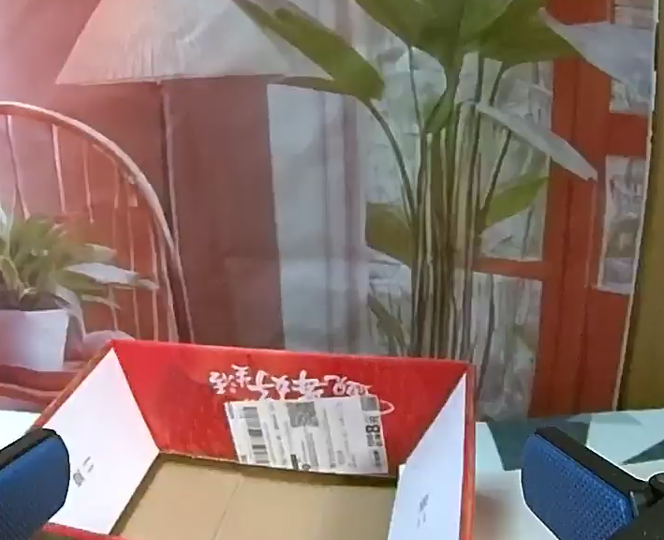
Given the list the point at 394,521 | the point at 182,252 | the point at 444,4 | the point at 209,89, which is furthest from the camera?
the point at 182,252

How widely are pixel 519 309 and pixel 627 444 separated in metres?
0.191

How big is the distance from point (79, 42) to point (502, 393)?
596mm

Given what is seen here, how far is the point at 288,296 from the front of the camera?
2.507ft

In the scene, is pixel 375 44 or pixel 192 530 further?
pixel 375 44

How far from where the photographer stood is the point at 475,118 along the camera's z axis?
665 mm

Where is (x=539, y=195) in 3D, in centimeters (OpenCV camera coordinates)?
(21.2, -7.5, 68.8)

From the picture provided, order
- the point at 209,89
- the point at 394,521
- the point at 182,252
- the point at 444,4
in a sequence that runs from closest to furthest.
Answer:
the point at 394,521, the point at 444,4, the point at 209,89, the point at 182,252

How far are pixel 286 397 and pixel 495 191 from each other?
11.90 inches

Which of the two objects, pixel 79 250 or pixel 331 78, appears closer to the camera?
pixel 331 78

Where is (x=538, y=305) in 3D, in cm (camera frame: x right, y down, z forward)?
(22.2, 3.8, 73.1)

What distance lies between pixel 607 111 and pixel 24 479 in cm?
66.2

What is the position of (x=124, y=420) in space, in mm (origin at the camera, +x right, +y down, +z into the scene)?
(-176, 128, 569)

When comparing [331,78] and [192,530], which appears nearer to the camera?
[192,530]

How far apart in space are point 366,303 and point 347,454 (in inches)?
8.83

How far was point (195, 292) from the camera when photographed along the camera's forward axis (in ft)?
2.521

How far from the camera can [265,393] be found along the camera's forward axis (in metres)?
0.563

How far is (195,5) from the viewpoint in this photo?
2.092 ft

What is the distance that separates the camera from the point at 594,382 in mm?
758

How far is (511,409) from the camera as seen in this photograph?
0.776 meters

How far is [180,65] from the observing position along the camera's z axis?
0.664 m

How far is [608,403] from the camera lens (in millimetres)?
767

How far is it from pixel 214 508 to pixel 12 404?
43.7 centimetres
